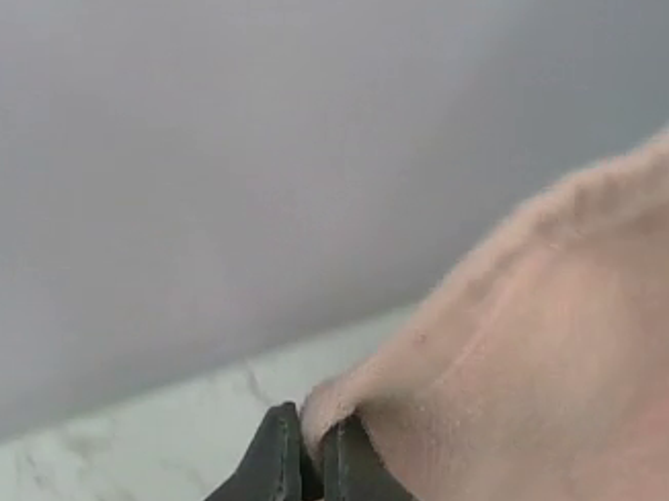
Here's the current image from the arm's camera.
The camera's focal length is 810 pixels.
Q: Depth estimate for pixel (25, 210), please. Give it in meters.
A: 0.564 m
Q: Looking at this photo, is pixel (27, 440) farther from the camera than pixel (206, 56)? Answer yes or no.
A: yes
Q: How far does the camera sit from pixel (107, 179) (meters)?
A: 0.576 m
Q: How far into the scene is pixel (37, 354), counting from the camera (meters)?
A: 0.663 m
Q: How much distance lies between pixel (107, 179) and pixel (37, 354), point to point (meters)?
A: 0.184 m
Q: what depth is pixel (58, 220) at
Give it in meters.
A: 0.582 m
